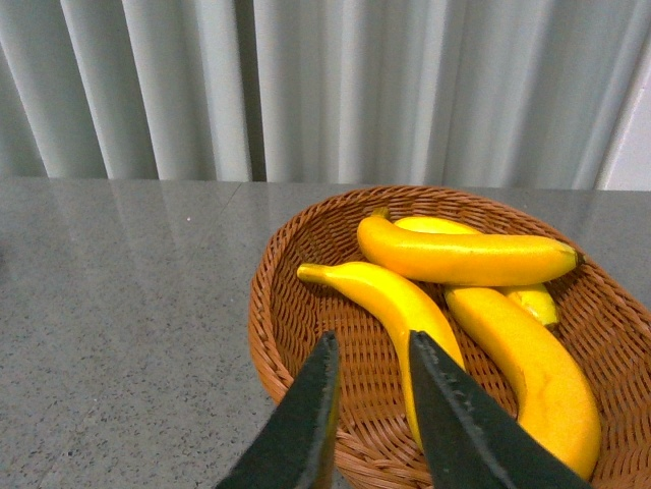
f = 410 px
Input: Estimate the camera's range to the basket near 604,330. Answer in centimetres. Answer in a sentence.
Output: The distance between the lens and the basket near 604,330 is 27.9 centimetres.
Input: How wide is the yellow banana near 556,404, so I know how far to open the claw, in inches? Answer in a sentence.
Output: Width-wise, the yellow banana near 556,404 comes in at 1.5 inches.
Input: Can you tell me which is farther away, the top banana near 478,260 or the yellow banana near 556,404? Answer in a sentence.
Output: Of the top banana near 478,260 and the yellow banana near 556,404, the more distant from the viewpoint is the top banana.
